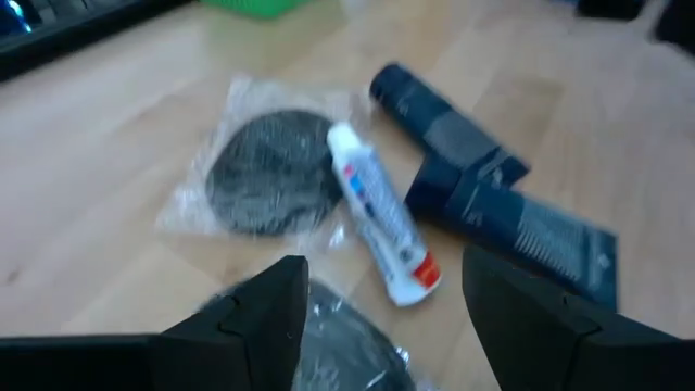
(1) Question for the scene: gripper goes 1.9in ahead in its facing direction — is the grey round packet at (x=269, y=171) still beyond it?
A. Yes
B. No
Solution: A
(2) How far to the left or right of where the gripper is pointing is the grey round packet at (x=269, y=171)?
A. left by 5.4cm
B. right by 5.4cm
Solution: A
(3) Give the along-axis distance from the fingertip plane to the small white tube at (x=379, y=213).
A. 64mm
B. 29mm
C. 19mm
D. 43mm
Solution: D
